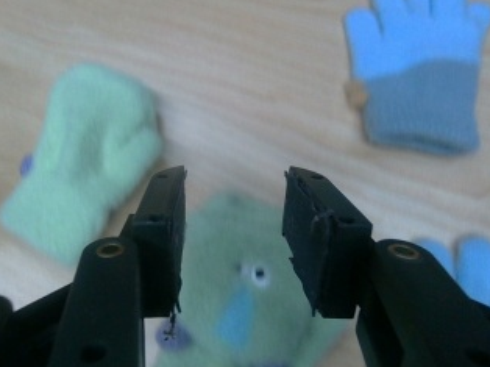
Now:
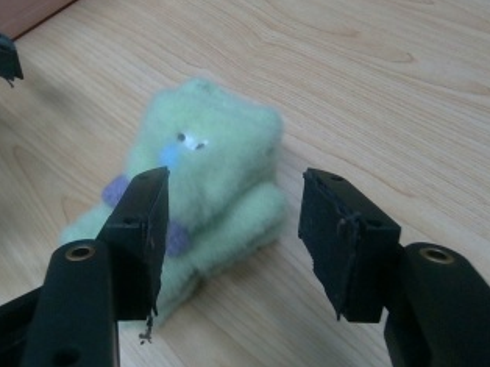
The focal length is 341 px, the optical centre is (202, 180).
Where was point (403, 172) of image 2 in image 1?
[264, 80]
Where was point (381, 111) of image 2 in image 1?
[240, 31]
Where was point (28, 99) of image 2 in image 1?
out of view
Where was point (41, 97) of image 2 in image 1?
out of view
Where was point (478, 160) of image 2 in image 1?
[319, 56]
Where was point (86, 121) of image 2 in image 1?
out of view
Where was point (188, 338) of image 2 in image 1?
hidden
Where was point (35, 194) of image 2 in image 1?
out of view
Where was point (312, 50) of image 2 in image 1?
out of view
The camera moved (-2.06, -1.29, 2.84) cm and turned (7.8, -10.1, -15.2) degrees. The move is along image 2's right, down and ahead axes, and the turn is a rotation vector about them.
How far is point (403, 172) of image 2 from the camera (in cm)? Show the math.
In image 1: (264, 80)
Lens distortion: small
Without the rotation = (264, 80) rotated by (-7.8, 10.1, 15.2) degrees = (345, 152)
Disparity in x = 345 - 403 = -58 px
Pixels from centre = 345 - 202 = 143 px
Depth = (focal length · move right - pixels from centre · move ahead) / disparity = (341 · (-2.06) - 143 · 2.84) / (-58) = (-702.46 - 406.12) / (-58) = -1108.58 / (-58) = 19.1 cm
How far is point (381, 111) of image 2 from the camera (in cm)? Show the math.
In image 1: (240, 31)
Lens distortion: small
Without the rotation = (240, 31) rotated by (-7.8, 10.1, 15.2) degrees = (331, 101)
Disparity in x = 331 - 381 = -50 px
Pixels from centre = 331 - 202 = 129 px
Depth = (focal length · move right - pixels from centre · move ahead) / disparity = (341 · (-2.06) - 129 · 2.84) / (-50) = (-702.46 - 366.36) / (-50) = -1068.82 / (-50) = 21.4 cm
